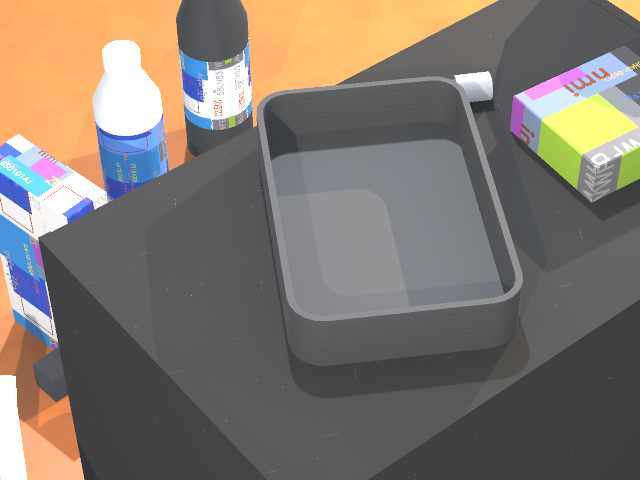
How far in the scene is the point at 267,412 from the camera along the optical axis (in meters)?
0.85

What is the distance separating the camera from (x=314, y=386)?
863 mm

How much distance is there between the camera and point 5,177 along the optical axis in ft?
3.73

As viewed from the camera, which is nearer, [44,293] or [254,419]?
[254,419]

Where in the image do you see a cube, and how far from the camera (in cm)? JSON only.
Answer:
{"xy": [51, 375], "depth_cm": 120.5}

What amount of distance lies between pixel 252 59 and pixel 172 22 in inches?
3.89

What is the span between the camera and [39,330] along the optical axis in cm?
125.2

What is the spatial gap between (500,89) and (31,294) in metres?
0.41

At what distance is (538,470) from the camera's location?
95.3cm

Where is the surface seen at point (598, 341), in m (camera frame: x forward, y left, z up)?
(0.903, -0.158, -0.058)

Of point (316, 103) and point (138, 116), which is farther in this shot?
point (138, 116)

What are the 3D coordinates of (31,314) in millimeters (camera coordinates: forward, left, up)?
(1245, 226, -58)

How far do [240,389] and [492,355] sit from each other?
0.461 feet

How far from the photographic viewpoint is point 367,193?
3.168ft

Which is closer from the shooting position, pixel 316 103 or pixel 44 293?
pixel 316 103

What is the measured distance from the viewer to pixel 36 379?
122.4cm

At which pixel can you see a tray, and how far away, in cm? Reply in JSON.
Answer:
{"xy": [385, 222], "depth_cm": 94.8}

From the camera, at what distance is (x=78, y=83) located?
1.49 meters

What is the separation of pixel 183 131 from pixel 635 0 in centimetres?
47.5
